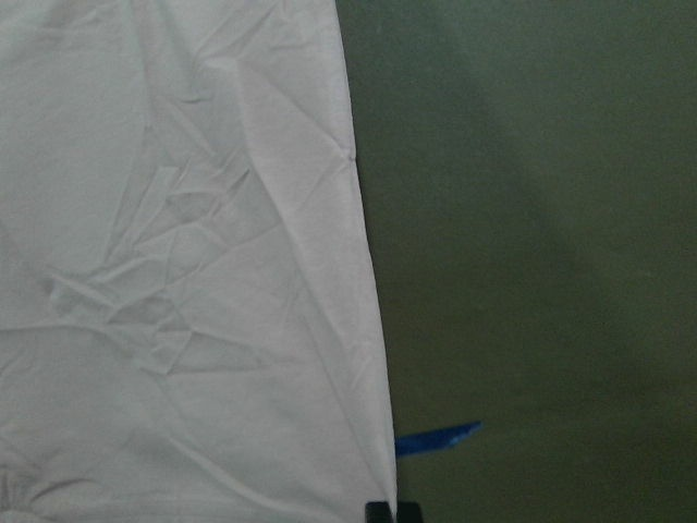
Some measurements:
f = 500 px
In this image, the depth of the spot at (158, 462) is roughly 270 mm.
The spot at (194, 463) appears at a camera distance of 264 mm.
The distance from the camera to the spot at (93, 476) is 280 mm.
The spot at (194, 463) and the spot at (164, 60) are 211 mm apart.
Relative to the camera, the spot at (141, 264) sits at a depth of 269 mm.
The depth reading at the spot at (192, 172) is 261 mm.
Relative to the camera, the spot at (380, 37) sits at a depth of 241 mm.
